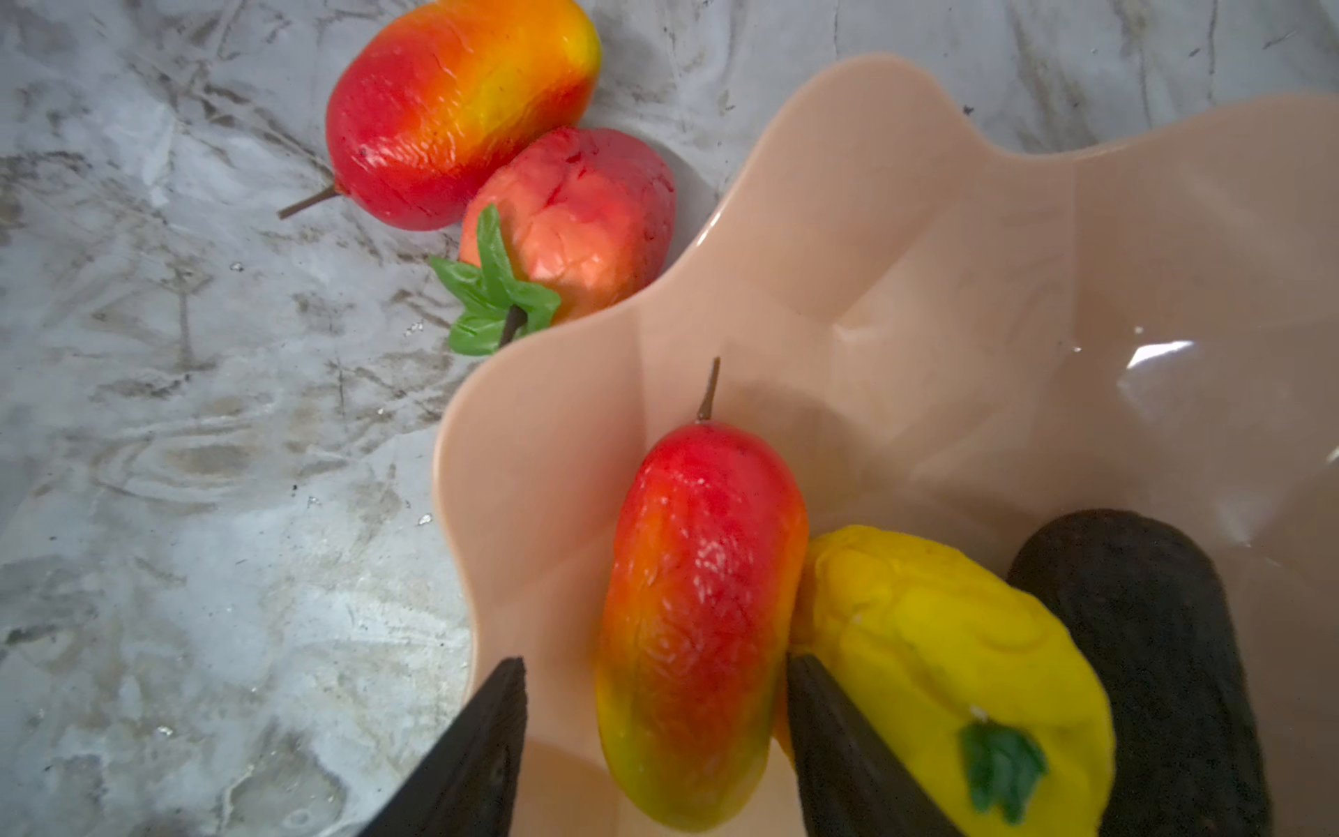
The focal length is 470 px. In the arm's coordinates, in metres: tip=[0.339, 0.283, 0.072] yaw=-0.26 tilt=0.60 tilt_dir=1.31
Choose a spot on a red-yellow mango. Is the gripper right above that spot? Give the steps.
Red-yellow mango: at (699, 616)
Spot straight below the gripper: (663, 683)
Offset right in the picture ≈ 0.006 m
Offset up in the picture ≈ 0.015 m
Picture right, in the arm's axes = (cos(yaw), sin(yaw)) = (cos(-0.26), sin(-0.26)) = (0.966, -0.257)
Picture up, in the arm's axes = (-sin(yaw), cos(yaw)) = (0.257, 0.966)
Move = offset right × picture right + offset up × picture up = 0.006 × (0.966, -0.257) + 0.015 × (0.257, 0.966) = (0.010, 0.013) m
Goal = tip + move = (0.339, 0.283) + (0.010, 0.013) = (0.349, 0.296) m
Distance to move = √(0.010² + 0.013²) = 0.016 m
Lined up (within 0.02 m)? 0.016 < 0.02, so yes
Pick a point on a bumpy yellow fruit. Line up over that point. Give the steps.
Bumpy yellow fruit: at (941, 651)
Spot straight below the gripper: (663, 683)
Offset right in the picture ≈ 0.051 m
Offset up in the picture ≈ 0.010 m
Picture right, in the arm's axes = (cos(yaw), sin(yaw)) = (cos(-0.26), sin(-0.26)) = (0.966, -0.257)
Picture up, in the arm's axes = (-sin(yaw), cos(yaw)) = (0.257, 0.966)
Move = offset right × picture right + offset up × picture up = 0.051 × (0.966, -0.257) + 0.010 × (0.257, 0.966) = (0.052, -0.003) m
Goal = tip + move = (0.339, 0.283) + (0.052, -0.003) = (0.391, 0.280) m
Distance to move = √(0.052² + (-0.003)²) = 0.052 m
Lined up before moving (within 0.02 m)? 0.052 ≥ 0.02, so no
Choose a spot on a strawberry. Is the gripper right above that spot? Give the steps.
Strawberry: at (581, 217)
Spot straight below the gripper: (663, 683)
Offset right in the picture ≈ -0.020 m
Offset up in the picture ≈ 0.096 m
Picture right, in the arm's axes = (cos(yaw), sin(yaw)) = (cos(-0.26), sin(-0.26)) = (0.966, -0.257)
Picture up, in the arm's axes = (-sin(yaw), cos(yaw)) = (0.257, 0.966)
Move = offset right × picture right + offset up × picture up = -0.020 × (0.966, -0.257) + 0.096 × (0.257, 0.966) = (0.005, 0.098) m
Goal = tip + move = (0.339, 0.283) + (0.005, 0.098) = (0.344, 0.381) m
Distance to move = √(0.005² + 0.098²) = 0.098 m
Lined up (within 0.02 m)? 0.098 ≥ 0.02, so no
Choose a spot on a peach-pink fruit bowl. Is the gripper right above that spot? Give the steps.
Peach-pink fruit bowl: at (906, 252)
Spot straight below the gripper: (663, 683)
Offset right in the picture ≈ 0.060 m
Offset up in the picture ≈ 0.093 m
Picture right, in the arm's axes = (cos(yaw), sin(yaw)) = (cos(-0.26), sin(-0.26)) = (0.966, -0.257)
Picture up, in the arm's axes = (-sin(yaw), cos(yaw)) = (0.257, 0.966)
Move = offset right × picture right + offset up × picture up = 0.060 × (0.966, -0.257) + 0.093 × (0.257, 0.966) = (0.082, 0.074) m
Goal = tip + move = (0.339, 0.283) + (0.082, 0.074) = (0.421, 0.357) m
Distance to move = √(0.082² + 0.074²) = 0.110 m
Lined up (within 0.02 m)? 0.110 ≥ 0.02, so no
